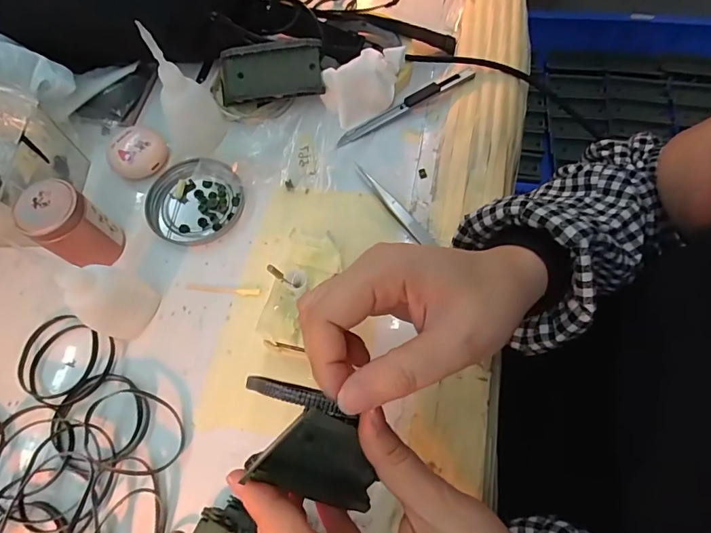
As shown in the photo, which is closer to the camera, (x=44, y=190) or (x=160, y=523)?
(x=160, y=523)

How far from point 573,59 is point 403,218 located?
0.64 metres

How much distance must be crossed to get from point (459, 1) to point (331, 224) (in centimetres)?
28.0

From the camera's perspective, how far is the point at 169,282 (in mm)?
338

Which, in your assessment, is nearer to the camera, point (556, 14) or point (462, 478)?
point (462, 478)

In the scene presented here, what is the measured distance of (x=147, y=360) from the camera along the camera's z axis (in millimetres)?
316

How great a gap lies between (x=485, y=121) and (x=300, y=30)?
0.610ft

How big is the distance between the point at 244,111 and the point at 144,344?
0.22 meters

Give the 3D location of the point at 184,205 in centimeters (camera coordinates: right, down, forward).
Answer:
(-14.3, -5.1, 36.4)

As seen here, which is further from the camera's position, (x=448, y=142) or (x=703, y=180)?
(x=448, y=142)

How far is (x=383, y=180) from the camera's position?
361 millimetres

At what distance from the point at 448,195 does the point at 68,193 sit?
280mm

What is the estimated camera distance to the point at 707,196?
272mm

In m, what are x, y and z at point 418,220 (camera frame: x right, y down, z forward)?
(0.051, -0.037, 0.349)

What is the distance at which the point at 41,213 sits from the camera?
0.29 metres

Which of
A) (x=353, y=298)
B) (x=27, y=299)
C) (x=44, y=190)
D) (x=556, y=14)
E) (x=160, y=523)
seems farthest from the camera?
(x=556, y=14)

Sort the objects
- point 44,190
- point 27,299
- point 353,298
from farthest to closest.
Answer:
point 27,299 → point 44,190 → point 353,298

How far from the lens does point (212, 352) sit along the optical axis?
31.6 centimetres

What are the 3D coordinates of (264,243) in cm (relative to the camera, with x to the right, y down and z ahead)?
(-7.3, -1.9, 34.6)

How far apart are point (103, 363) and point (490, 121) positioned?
362mm

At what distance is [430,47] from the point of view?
0.41m

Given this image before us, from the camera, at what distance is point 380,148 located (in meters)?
0.38

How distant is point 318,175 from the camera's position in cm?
36.3
